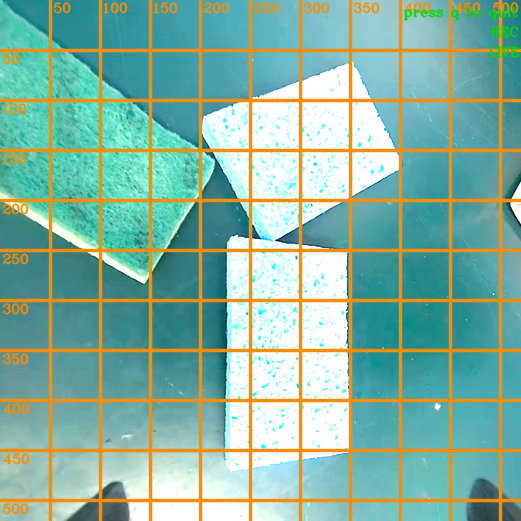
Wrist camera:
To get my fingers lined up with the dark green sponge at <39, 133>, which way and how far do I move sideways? 0.121 meters left
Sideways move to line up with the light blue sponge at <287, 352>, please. 0.006 meters left
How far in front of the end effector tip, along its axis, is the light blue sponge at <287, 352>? ~0.097 meters
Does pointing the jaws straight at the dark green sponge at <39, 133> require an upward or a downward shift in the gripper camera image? Up
